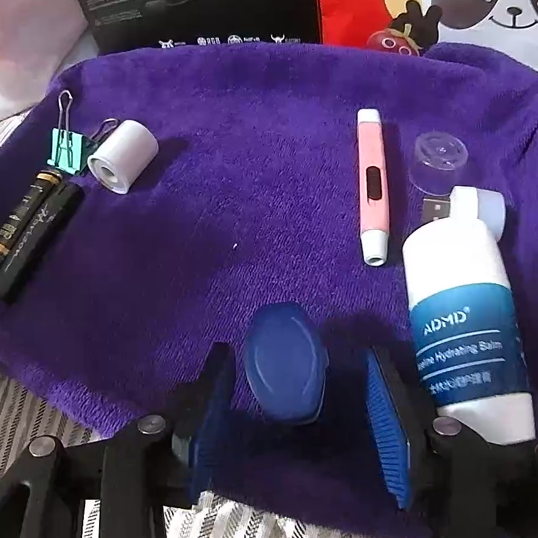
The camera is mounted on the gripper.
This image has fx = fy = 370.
Query: Tell me how wide the blue case located at column 286, row 363 is. A rough figure will do.
Result: About 24 mm.
Query: Between the blue case located at column 286, row 363 and the purple towel located at column 232, row 118, which is nearer the lens?
Result: The blue case.
Query: Let me check the distance from the purple towel located at column 232, row 118 to the blue case located at column 286, row 363. A rough figure will do.
Result: About 162 mm.
